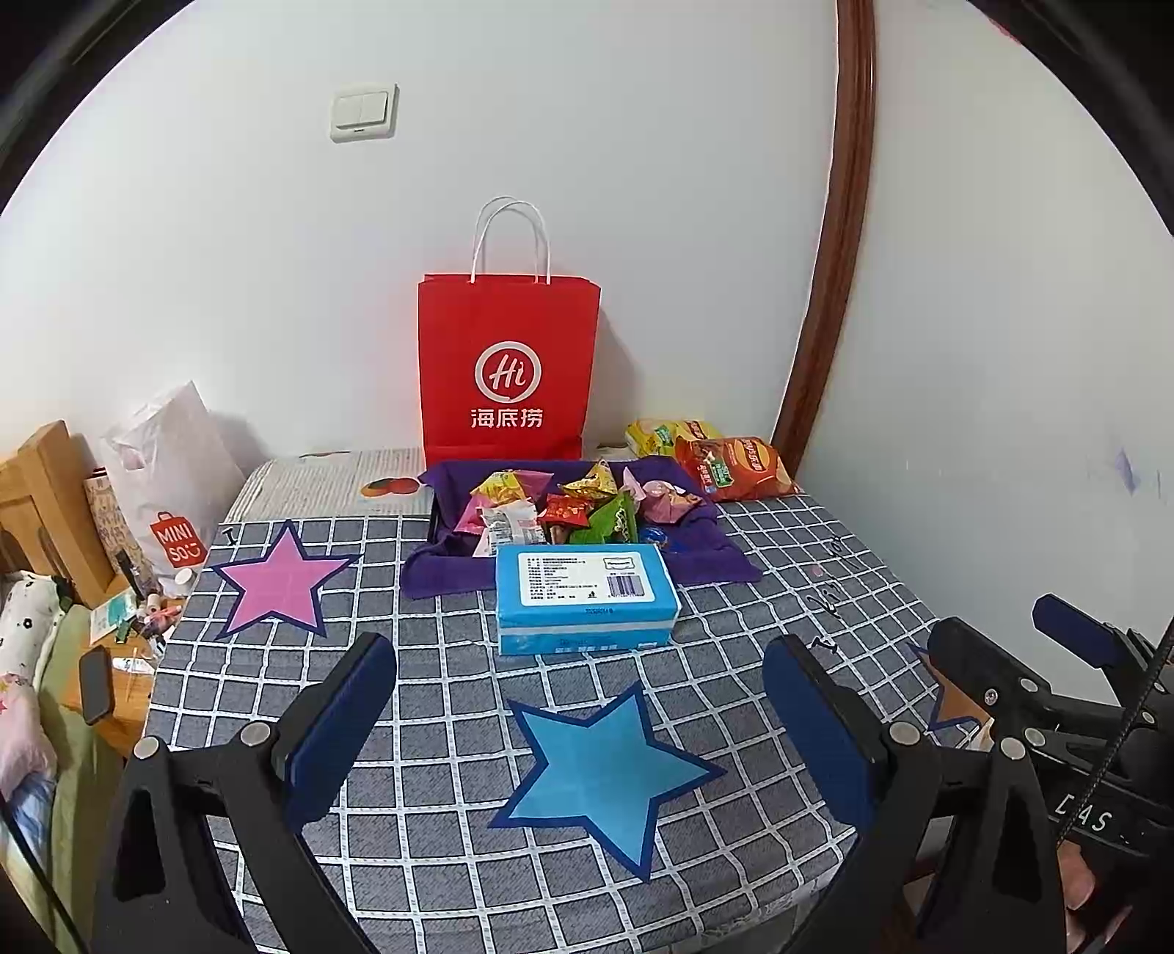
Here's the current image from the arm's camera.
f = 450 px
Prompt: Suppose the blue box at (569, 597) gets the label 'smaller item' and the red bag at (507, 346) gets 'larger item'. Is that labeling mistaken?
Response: No.

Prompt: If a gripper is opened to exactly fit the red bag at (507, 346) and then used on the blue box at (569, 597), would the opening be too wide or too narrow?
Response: Too wide.

